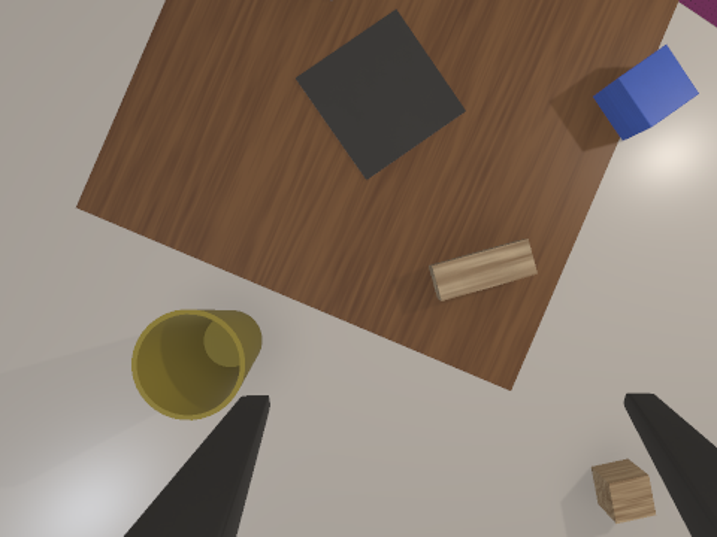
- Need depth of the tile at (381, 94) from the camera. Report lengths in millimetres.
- I'd say 383 mm.
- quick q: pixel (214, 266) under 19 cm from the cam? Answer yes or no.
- No
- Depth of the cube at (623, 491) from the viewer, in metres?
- 0.355 m from the camera.
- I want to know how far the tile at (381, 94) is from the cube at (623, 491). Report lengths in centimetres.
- They're about 34.5 cm apart.
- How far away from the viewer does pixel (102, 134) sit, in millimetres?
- About 393 mm from the camera.
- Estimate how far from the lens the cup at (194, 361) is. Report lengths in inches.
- 14.5 in, roughly.
